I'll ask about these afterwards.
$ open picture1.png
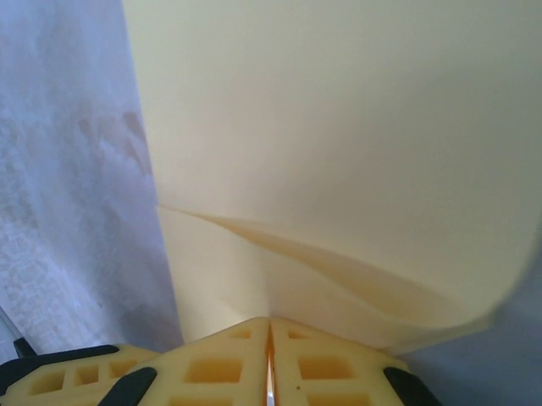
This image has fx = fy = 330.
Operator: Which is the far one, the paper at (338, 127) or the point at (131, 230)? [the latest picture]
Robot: The farther one is the point at (131, 230).
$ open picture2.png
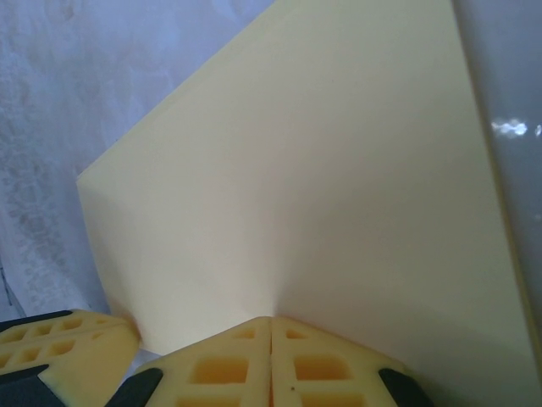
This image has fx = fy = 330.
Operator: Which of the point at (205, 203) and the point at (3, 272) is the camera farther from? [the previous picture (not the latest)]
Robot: The point at (3, 272) is further.
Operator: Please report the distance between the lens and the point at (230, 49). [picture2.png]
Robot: It's about 8.1 centimetres away.
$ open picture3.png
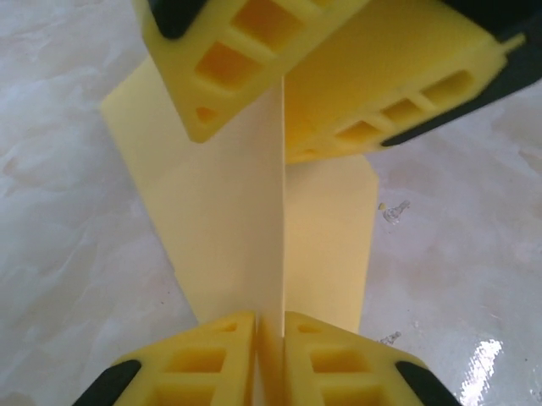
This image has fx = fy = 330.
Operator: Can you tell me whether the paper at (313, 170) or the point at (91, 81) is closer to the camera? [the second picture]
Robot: the paper at (313, 170)
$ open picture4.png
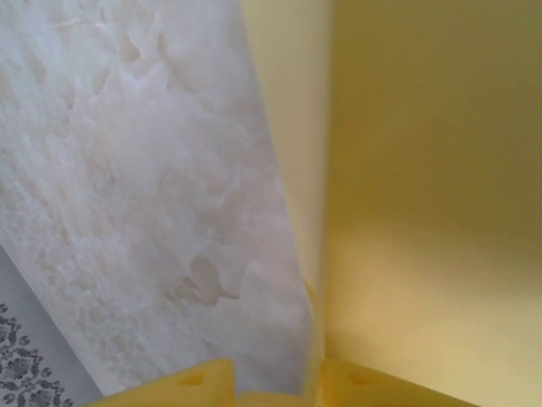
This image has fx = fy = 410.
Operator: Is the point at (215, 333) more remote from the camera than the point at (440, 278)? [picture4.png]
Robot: Yes
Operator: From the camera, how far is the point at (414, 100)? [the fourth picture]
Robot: The camera is 9.1 centimetres from the point at (414, 100).
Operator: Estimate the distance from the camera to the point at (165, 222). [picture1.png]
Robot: Looks like 11.1 centimetres.
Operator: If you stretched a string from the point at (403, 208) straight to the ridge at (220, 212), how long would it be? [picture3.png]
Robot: It's about 7.7 centimetres.
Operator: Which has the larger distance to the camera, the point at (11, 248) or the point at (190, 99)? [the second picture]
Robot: That's the point at (11, 248).
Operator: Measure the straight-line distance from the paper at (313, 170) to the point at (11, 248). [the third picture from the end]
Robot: 45.9 centimetres or so.
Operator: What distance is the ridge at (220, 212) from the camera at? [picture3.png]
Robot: Maybe 12.5 centimetres.
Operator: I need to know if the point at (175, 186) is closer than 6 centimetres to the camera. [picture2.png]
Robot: No
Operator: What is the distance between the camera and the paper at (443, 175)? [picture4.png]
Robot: I'd say 9.4 centimetres.
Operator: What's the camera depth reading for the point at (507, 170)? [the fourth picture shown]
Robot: About 8.5 centimetres from the camera.
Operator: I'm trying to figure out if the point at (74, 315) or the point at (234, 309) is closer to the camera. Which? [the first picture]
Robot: The point at (234, 309) is closer to the camera.
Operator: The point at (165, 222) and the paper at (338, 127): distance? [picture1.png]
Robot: It comes to 7.1 centimetres.
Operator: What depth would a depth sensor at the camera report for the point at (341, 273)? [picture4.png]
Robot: It's 12.9 centimetres away.
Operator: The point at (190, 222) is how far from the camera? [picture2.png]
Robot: 11.0 centimetres from the camera.
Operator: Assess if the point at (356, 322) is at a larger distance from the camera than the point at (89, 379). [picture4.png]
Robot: No
